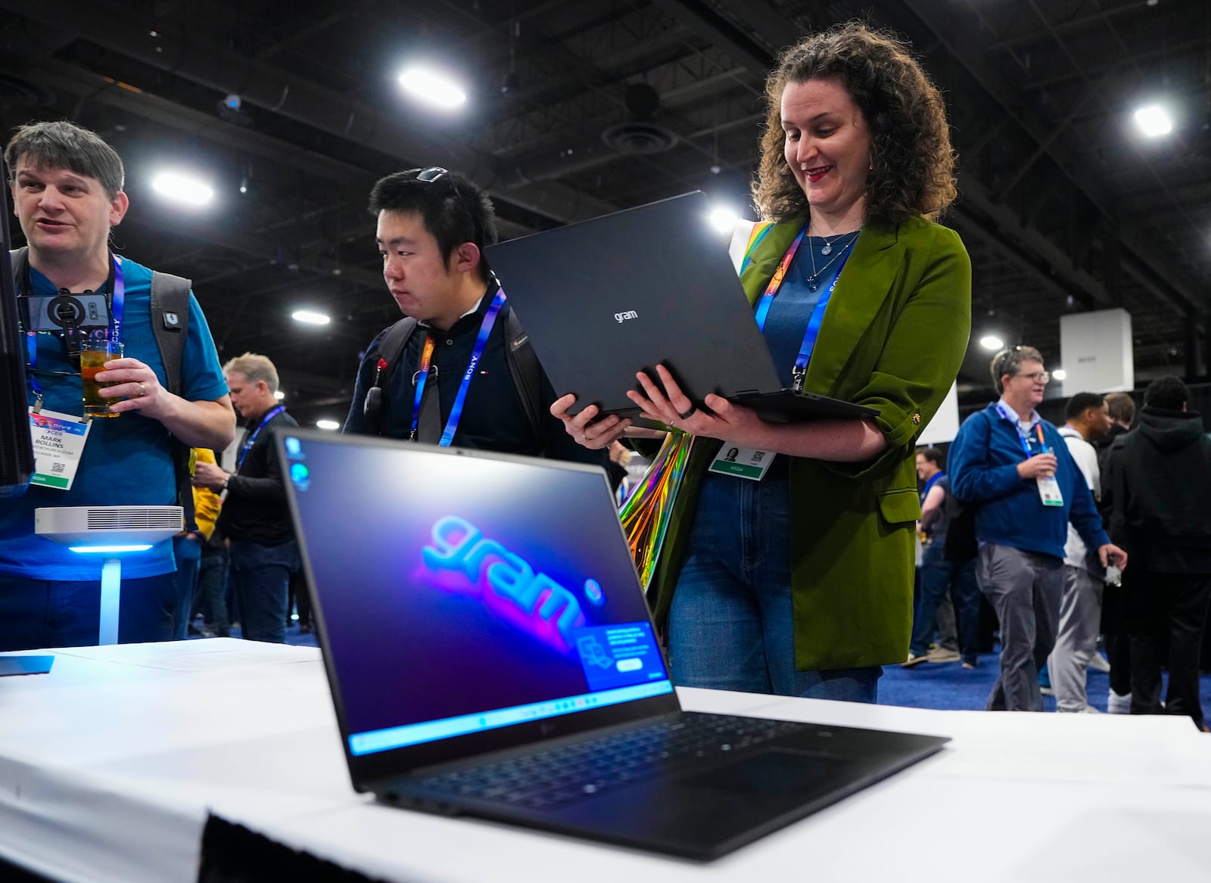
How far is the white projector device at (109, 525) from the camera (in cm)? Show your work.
Opposite edges: (34, 527), (183, 524)
True size: about 19.4 cm
Size in pixels = sqrt((183 - 34)^2 + (527 - 524)^2) = 149 px
Focal length: about 930 px
Depth = focal length * true size / size in pixels = 930 * 19.4 / 149 = 121.1 cm
